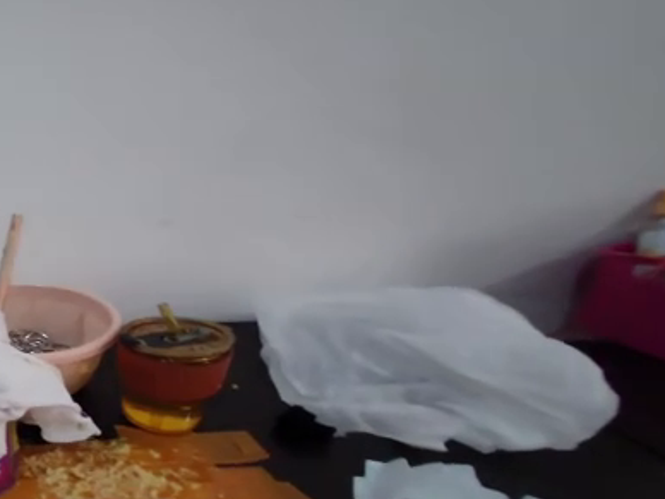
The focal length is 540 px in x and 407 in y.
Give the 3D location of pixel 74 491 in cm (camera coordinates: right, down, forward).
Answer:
(-15.3, 23.8, 37.6)

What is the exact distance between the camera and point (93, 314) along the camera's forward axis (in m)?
0.539

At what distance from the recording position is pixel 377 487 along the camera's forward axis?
49.3cm

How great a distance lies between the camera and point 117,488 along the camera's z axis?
0.396 metres

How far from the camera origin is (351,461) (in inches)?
20.36

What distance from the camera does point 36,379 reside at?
1.039 ft

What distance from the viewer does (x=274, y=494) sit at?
17.84 inches

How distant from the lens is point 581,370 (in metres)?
0.622

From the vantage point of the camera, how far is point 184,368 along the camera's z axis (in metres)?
0.453

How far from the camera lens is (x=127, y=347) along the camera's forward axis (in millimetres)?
438
